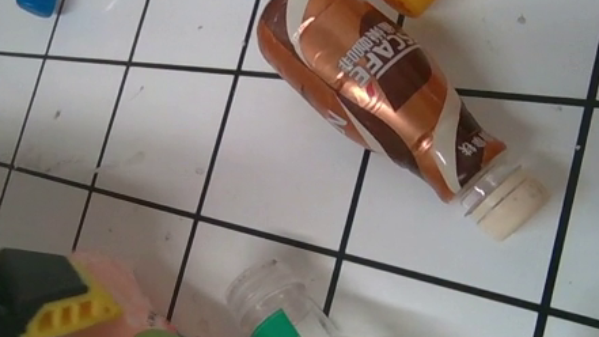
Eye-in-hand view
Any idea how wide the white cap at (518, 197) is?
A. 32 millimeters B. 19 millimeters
B.
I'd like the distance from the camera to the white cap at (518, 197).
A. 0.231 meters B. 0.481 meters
A.
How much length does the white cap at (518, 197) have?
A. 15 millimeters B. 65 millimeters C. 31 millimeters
C.
